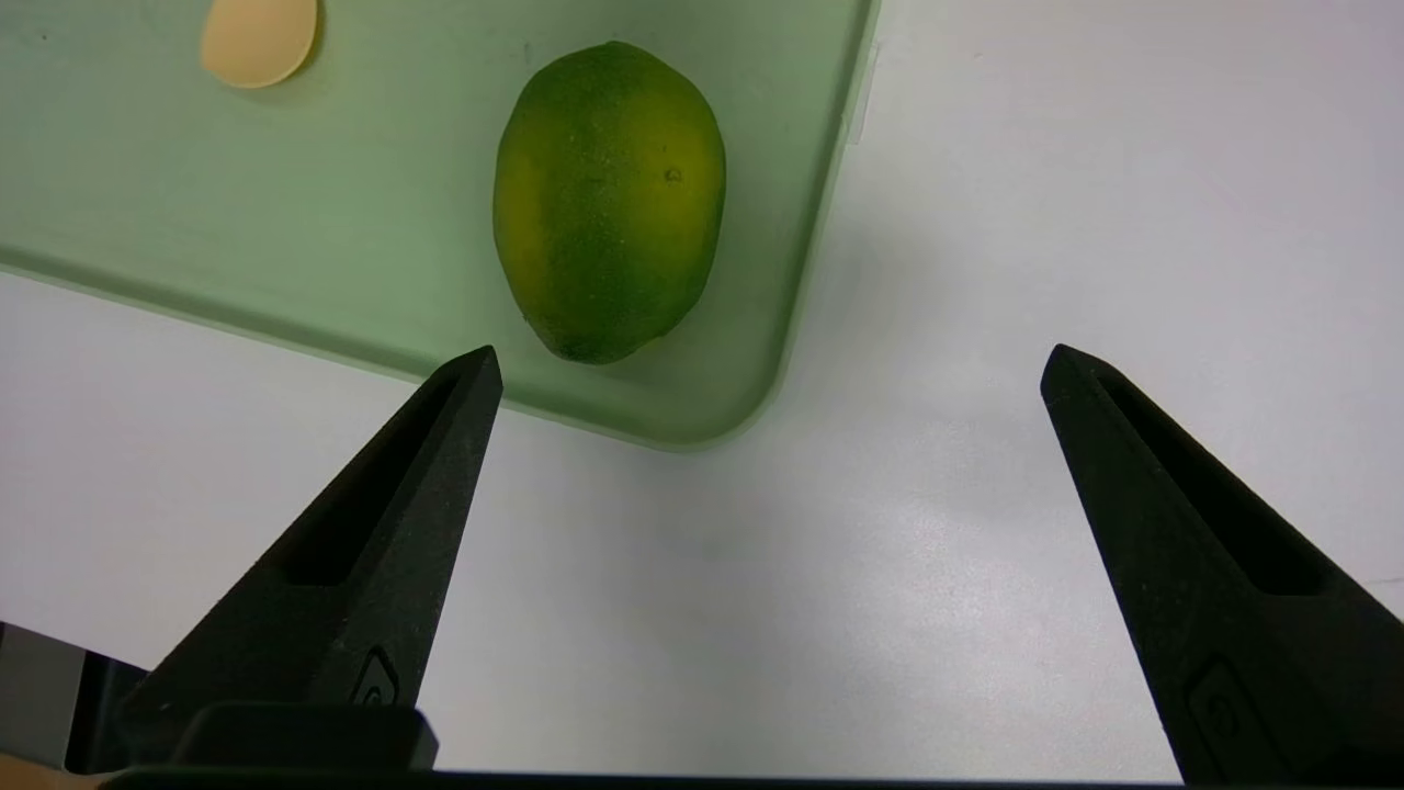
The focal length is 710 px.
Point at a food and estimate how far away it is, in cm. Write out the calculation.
Pixel: (611, 157)
Edge pixels: (593, 362), (623, 43)
Size in pixels = √((623 - 593)² + (362 - 43)²) = 320 px
Physical size ≈ 8.1 cm
Distance = focal length × physical size / size in pixels = 710 × 8.1 / 320 = 18.0 cm
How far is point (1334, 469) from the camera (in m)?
0.212
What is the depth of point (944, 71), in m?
0.217
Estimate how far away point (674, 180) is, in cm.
17.4
